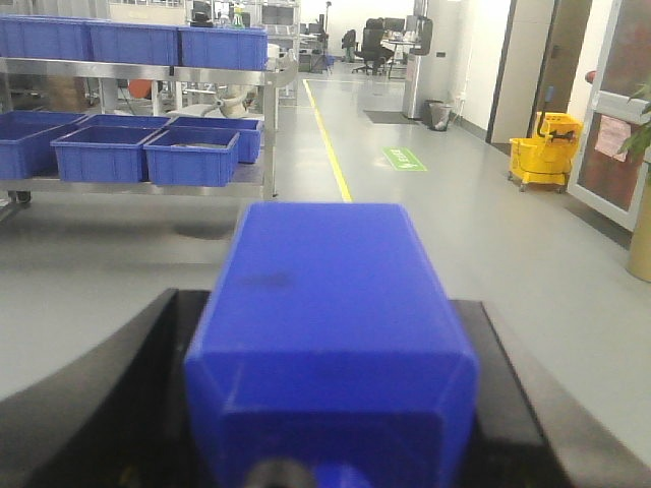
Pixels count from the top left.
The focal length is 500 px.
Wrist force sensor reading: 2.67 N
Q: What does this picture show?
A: A blue block-like object is close to the camera between dark gripper parts, with a grey-floored workspace behind it that has metal shelving holding blue bins, a yellow mop bucket and an office chair in the distance.
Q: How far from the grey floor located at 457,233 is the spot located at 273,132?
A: 1.22 metres
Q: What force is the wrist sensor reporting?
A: The wrist sensor is reporting 2.67 N.
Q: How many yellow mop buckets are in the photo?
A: There is one yellow mop bucket.
